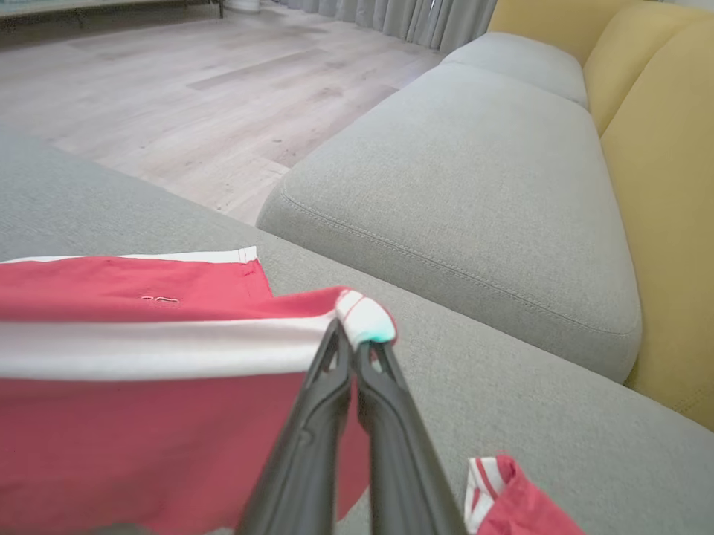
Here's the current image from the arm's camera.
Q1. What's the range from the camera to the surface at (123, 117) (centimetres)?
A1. 131.2 cm.

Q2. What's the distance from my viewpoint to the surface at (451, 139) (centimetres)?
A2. 69.7 cm.

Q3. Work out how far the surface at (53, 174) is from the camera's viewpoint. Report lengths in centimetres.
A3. 39.8 cm.

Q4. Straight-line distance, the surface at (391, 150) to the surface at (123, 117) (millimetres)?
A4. 1173 mm.

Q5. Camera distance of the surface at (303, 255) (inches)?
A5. 15.4 in.

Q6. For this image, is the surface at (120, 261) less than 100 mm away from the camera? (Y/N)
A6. N.

